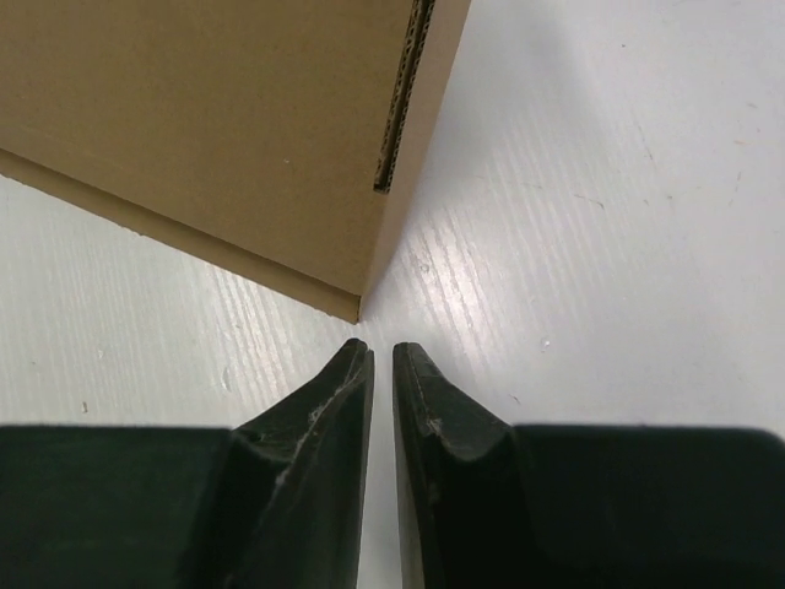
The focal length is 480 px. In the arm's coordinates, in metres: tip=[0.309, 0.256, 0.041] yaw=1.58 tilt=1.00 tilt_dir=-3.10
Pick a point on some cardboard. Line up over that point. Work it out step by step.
Cardboard: pixel (252, 134)
Spot straight below the gripper: (387, 352)
Gap right in the picture ~ -0.037 m
Gap up in the picture ~ 0.062 m
Picture right, in the arm's axes = (cos(yaw), sin(yaw)) = (cos(1.58), sin(1.58)) = (-0.009, 1.000)
Picture up, in the arm's axes = (-sin(yaw), cos(yaw)) = (-1.000, -0.009)
Move = gap right * picture right + gap up * picture up = -0.037 * (-0.009, 1.000) + 0.062 * (-1.000, -0.009) = (-0.062, -0.038) m
New position = tip + move = (0.309, 0.256) + (-0.062, -0.038) = (0.247, 0.218) m
Length of the move = sqrt((-0.062)**2 + (-0.038)**2) = 0.073 m
Already lined up (within 0.02 m)? 0.073 >= 0.02, so no
